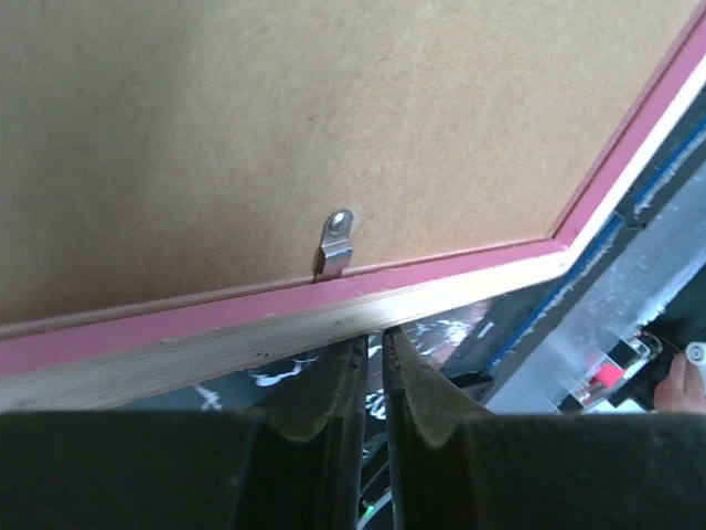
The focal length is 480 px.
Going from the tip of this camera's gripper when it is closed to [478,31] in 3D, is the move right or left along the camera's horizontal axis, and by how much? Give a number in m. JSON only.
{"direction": "right", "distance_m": 0.019}

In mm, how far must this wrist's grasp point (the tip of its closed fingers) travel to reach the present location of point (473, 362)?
154

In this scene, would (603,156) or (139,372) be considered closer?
(139,372)

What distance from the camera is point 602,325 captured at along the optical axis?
454mm

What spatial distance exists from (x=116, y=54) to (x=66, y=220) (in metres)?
0.028

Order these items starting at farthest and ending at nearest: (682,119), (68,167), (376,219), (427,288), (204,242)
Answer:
(682,119) > (427,288) > (376,219) > (204,242) > (68,167)

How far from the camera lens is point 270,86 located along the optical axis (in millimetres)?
80

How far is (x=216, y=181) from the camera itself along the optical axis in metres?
0.088

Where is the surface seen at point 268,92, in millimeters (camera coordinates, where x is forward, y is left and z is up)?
(81, 14, 29)

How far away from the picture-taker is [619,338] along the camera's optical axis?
1.971 feet

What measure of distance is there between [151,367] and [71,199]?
4.2cm

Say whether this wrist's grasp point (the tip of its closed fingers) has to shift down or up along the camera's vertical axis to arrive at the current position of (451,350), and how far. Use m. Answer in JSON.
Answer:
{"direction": "down", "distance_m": 0.024}

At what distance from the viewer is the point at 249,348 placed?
0.117m

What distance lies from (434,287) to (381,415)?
0.111 m

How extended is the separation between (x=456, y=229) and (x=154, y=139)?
0.093 metres

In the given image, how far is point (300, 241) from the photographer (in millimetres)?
111

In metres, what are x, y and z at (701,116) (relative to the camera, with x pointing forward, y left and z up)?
(0.223, -0.171, 0.073)

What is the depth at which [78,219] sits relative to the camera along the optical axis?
0.078 meters

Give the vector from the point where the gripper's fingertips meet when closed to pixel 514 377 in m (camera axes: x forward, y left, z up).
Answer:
(0.211, -0.119, -0.067)

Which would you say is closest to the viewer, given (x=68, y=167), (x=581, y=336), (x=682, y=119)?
(x=68, y=167)

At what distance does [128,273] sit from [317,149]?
0.043 metres

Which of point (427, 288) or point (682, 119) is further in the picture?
point (682, 119)

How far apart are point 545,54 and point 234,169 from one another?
79mm

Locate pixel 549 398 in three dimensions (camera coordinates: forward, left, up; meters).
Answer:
(0.568, -0.242, -0.163)

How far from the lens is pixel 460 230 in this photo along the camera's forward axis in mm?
147

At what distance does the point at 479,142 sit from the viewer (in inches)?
4.82
